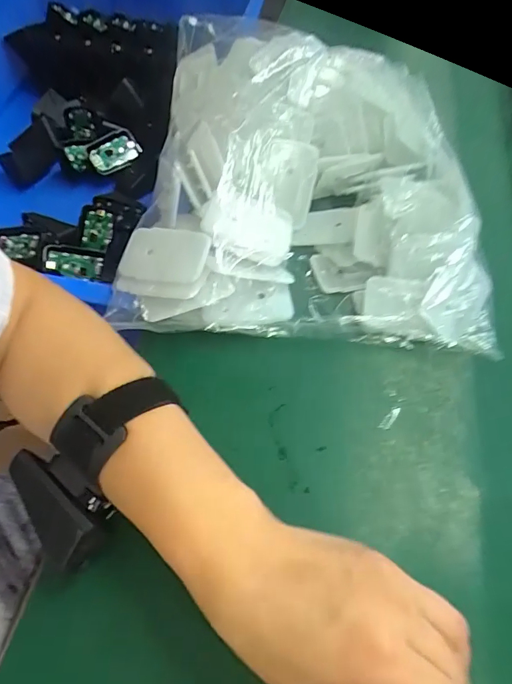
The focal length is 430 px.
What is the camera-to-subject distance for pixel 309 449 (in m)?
0.283

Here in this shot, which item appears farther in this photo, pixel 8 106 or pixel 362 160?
pixel 8 106

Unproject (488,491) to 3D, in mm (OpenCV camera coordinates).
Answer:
(146, 94, 271)

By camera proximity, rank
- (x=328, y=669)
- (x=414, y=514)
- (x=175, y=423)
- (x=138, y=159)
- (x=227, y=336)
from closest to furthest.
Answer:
(x=328, y=669) < (x=175, y=423) < (x=414, y=514) < (x=227, y=336) < (x=138, y=159)

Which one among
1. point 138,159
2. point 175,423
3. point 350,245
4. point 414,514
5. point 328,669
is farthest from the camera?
point 138,159

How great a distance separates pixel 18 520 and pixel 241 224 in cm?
30.9

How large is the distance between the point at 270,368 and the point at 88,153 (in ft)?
1.424

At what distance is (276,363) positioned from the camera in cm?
31.2

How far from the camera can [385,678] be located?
0.156 m

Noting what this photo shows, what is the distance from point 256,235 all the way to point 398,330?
125 millimetres

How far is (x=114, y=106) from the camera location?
646 mm

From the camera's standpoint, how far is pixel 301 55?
0.362 metres

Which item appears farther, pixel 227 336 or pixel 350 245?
pixel 350 245

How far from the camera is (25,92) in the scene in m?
0.619

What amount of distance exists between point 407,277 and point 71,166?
0.472 metres

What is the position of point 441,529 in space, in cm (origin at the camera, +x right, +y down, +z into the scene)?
(11.1, 11.3, 25.8)

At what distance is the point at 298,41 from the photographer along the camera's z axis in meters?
0.350

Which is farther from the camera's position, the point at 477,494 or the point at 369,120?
the point at 369,120

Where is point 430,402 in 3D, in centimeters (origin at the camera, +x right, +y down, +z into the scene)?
(12.1, 4.2, 29.9)

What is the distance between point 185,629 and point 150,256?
9.48 inches

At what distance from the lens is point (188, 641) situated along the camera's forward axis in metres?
0.229

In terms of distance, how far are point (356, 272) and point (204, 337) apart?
13.6cm

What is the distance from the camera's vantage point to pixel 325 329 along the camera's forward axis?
0.318 m
